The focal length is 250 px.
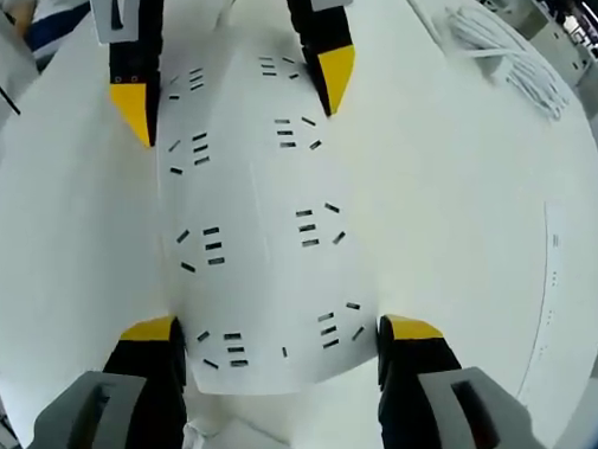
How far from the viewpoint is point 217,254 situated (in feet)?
0.330

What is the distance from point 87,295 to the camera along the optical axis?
0.111 m

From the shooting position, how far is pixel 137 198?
12.5cm

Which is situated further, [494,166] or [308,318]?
[494,166]

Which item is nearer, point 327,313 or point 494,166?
point 327,313

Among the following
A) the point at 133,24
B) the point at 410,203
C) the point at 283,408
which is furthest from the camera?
the point at 410,203

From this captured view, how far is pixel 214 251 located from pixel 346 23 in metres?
0.128

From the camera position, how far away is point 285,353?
0.315 feet

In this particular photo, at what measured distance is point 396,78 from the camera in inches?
6.37

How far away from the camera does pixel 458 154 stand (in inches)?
6.22

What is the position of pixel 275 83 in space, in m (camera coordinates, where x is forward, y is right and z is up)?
(0.116, -0.011, 0.074)

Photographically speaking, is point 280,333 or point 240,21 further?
point 240,21

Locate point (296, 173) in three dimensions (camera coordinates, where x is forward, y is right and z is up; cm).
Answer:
(11.1, -0.1, 2.3)

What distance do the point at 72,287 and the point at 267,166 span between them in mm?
150

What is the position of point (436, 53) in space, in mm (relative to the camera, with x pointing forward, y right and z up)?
(177, 141, 165)

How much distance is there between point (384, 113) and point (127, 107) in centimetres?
16.0

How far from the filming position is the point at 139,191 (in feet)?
0.414

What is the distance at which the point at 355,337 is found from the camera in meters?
0.104

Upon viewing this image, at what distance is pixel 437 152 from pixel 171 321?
191 mm

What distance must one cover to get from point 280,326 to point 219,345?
2.8cm

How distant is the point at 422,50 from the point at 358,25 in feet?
0.217

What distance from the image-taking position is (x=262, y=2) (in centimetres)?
16.2

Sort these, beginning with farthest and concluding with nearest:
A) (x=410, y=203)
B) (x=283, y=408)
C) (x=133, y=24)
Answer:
(x=410, y=203) > (x=283, y=408) > (x=133, y=24)
